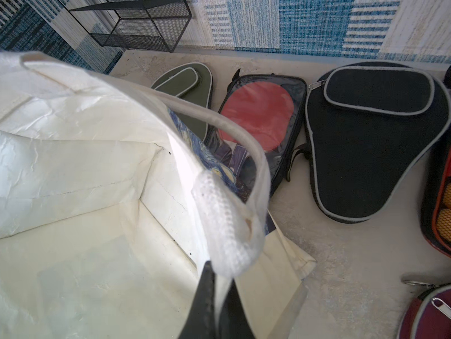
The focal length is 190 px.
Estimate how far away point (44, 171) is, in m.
0.220
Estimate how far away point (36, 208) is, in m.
0.242
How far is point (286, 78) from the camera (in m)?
0.407
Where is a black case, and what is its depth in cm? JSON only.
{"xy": [373, 141], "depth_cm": 30.2}
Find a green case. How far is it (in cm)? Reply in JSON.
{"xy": [179, 85], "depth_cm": 52.6}
